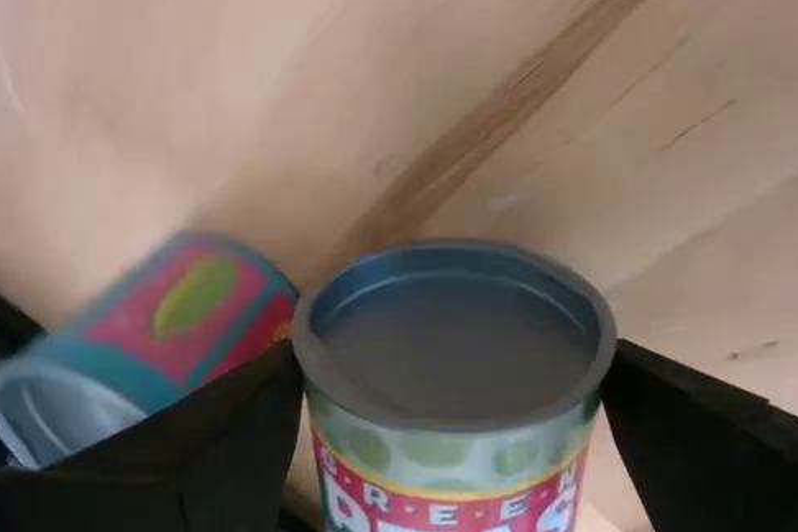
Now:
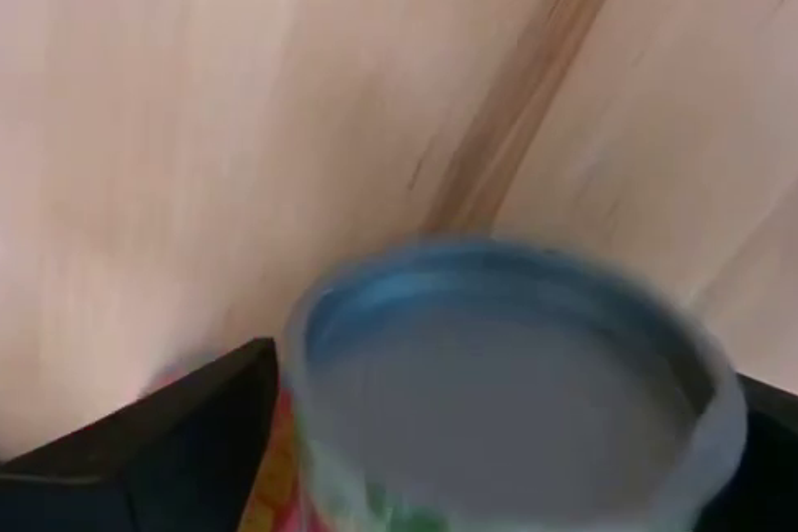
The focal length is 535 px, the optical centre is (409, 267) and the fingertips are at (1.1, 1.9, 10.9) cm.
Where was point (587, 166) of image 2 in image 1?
[506, 207]
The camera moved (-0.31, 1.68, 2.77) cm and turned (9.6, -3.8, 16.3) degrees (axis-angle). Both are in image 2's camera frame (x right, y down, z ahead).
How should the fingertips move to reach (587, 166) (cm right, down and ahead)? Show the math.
In image 1: (506, 207)
Lens distortion: small
Corrected for the turn = (506, 207) rotated by (-9.6, 3.8, -16.3) degrees = (533, 266)
Disparity in y = 266 - 166 = 100 px
Pixels from centre = 266 - 267 = -1 px
Depth = (focal length * move down - pixels from centre * move ahead) / disparity = (535 * 1.68 - (-1) * 2.77) / 100 = (898.8 - (-2.77)) / 100 = 901.57 / 100 = 9.0 cm
Right of the camera = (x - centre x) * depth / focal length = (587 - 409) * 9.0 / 535 = 3.0 cm
Down from the camera = (y - centre y) * depth / focal length = (166 - 267) * 9.0 / 535 = -1.7 cm
From the fingertips = (right, down, depth) - fingertips = (3.0, -1.7, 9.0) - (1.1, 1.9, 10.9) = (1.9, -3.6, -1.9) cm
Between the fingers? no
